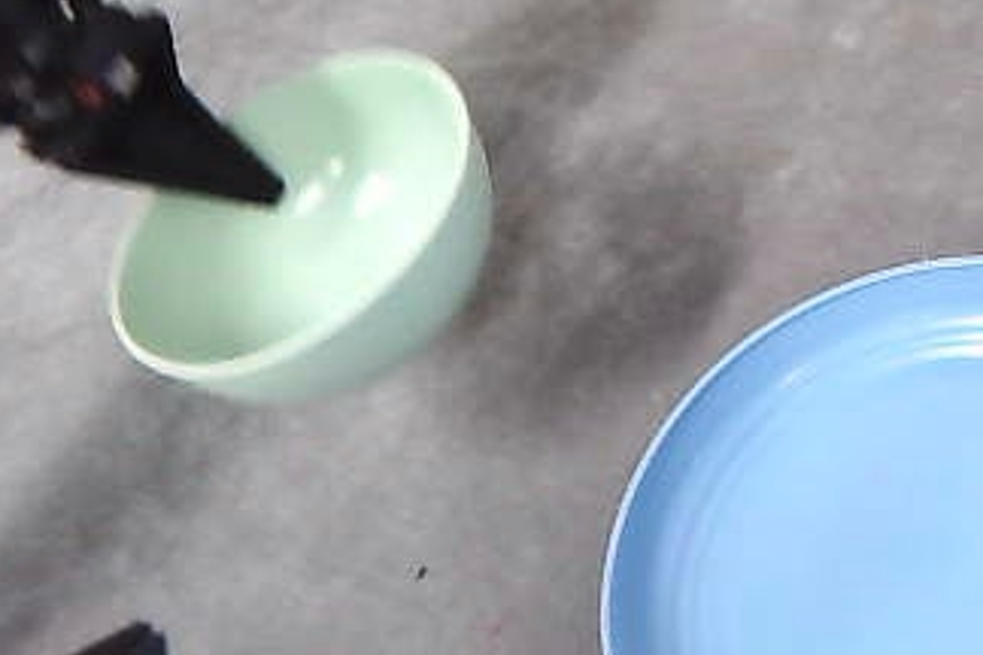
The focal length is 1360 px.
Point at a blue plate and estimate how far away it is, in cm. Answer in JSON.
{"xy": [920, 544], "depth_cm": 40.5}
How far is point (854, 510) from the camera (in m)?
0.420
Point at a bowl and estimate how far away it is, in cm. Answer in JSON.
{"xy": [292, 301], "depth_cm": 49.9}
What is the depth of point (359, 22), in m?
0.717
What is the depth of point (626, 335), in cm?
51.0
